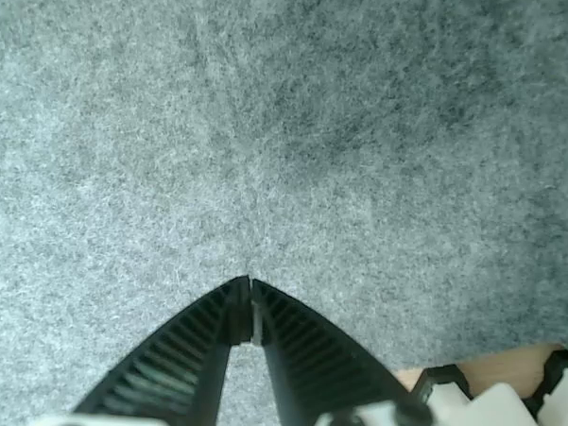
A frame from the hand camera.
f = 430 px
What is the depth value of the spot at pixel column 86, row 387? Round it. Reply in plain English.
Maybe 21 cm.
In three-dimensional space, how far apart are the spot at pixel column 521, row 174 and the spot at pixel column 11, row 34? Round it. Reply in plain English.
Around 20 cm, point to point.
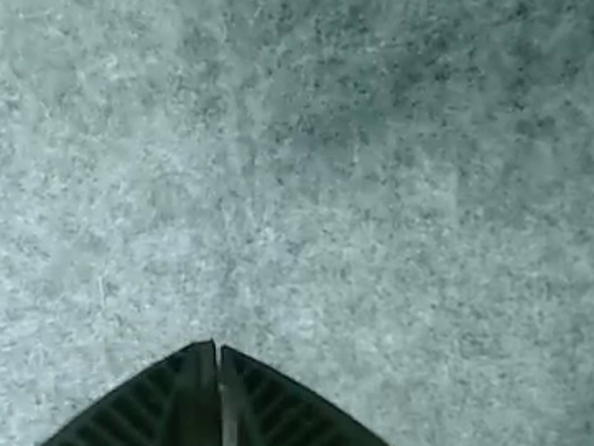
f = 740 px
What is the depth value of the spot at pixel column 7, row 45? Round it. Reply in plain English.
Maybe 16 cm.
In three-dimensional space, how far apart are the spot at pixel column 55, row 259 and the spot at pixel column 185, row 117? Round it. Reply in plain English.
Around 5 cm, point to point.
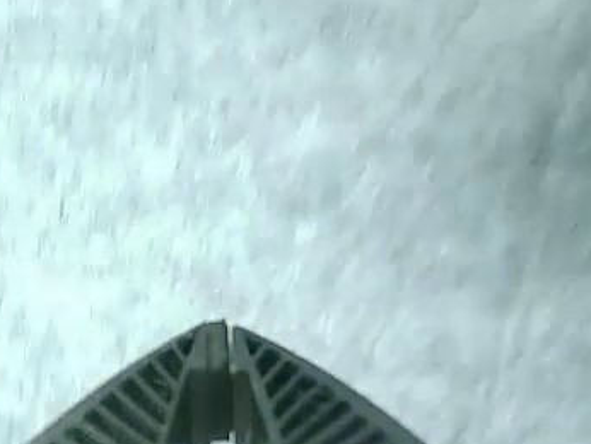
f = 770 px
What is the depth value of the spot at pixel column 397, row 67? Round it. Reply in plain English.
Maybe 22 cm.
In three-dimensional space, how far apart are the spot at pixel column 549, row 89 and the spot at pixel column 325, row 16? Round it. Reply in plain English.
Around 7 cm, point to point.
